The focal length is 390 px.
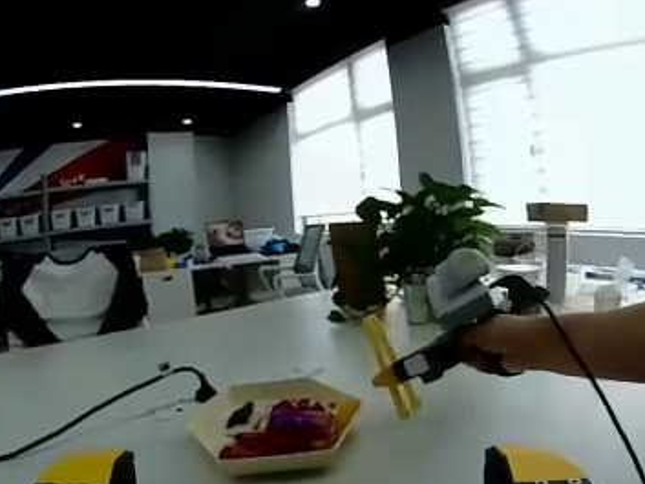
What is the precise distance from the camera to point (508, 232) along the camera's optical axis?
2229 mm

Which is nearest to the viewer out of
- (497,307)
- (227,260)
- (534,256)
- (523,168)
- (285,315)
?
(497,307)

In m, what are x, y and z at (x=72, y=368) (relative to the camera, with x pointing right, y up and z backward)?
(-0.531, -0.253, -0.654)

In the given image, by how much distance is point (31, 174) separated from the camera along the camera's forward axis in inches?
155.07

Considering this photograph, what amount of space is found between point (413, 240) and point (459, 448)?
2.100 feet

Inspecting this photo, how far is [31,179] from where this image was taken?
12.911 ft

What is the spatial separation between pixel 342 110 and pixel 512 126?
1.786 meters

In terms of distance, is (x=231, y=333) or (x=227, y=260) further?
(x=227, y=260)

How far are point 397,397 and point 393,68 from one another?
9.942 ft

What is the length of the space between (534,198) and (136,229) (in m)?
4.317

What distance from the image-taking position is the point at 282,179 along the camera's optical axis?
448.6cm

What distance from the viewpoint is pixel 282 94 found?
14.220 ft

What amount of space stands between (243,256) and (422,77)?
2.084 metres

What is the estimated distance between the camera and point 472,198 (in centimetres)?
94.3

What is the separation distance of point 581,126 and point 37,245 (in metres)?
5.349

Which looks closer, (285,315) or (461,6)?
(285,315)

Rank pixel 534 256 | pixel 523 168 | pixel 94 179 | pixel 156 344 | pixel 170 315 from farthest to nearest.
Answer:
pixel 94 179 > pixel 170 315 > pixel 523 168 > pixel 534 256 > pixel 156 344

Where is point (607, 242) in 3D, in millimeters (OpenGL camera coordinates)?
(1670, 52, -1799)

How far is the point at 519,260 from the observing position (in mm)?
1577

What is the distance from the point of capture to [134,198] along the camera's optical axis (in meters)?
4.546

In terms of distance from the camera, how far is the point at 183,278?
2729 millimetres

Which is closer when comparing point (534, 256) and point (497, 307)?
point (497, 307)

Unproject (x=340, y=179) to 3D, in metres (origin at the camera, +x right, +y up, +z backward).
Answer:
(0.177, 0.605, -3.696)
